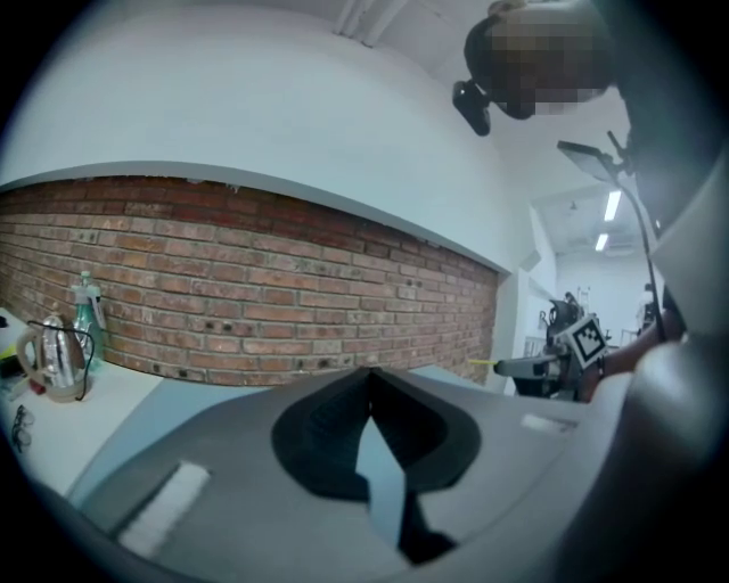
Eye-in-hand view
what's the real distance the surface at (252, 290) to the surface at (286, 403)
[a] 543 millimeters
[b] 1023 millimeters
a
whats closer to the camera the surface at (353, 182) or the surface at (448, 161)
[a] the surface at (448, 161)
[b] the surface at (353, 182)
b
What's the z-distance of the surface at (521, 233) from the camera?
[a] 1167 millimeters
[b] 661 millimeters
a
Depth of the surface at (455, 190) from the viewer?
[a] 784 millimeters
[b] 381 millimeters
a
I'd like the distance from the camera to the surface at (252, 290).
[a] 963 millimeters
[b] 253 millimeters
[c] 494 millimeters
c
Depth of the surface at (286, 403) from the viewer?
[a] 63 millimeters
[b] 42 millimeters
a
